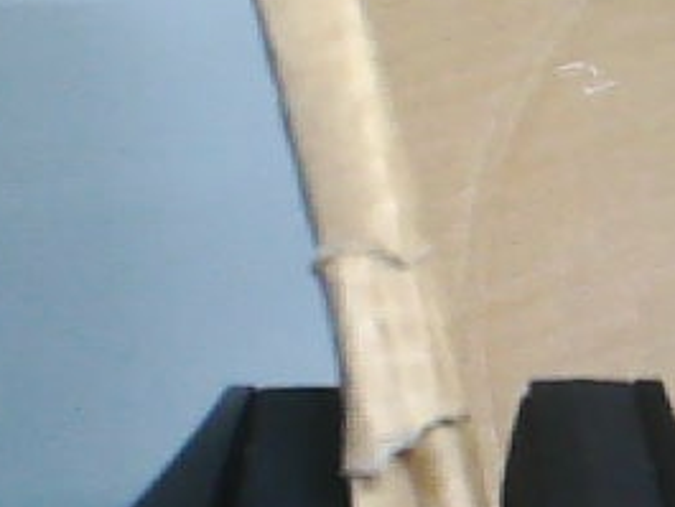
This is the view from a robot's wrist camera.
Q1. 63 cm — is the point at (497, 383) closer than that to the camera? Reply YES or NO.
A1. YES

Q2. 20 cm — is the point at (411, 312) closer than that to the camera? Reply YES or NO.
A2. YES

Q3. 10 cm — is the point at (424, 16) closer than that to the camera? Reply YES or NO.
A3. NO

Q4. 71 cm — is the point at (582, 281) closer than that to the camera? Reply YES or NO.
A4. YES

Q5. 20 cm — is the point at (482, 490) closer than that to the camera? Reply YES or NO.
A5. YES

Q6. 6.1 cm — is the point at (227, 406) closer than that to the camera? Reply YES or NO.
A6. NO

